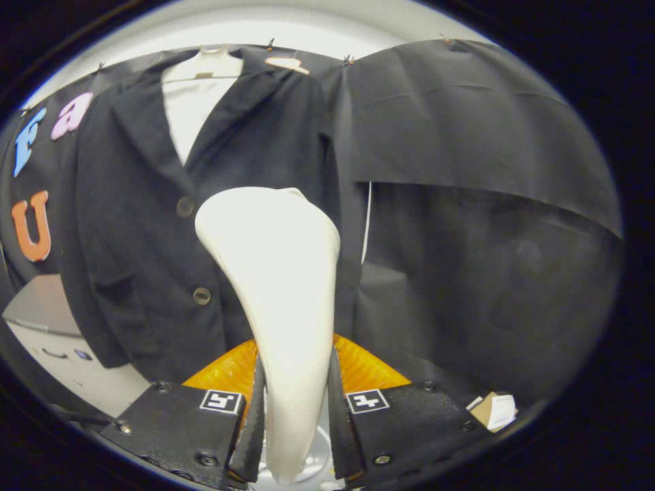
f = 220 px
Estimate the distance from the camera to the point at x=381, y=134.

67.1 cm

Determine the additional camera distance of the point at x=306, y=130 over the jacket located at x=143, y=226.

9.1 cm

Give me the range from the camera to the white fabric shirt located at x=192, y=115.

19.1 cm

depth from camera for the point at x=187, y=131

19.4 cm

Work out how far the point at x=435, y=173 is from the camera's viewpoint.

55.1 cm

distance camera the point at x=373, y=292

93.5 cm

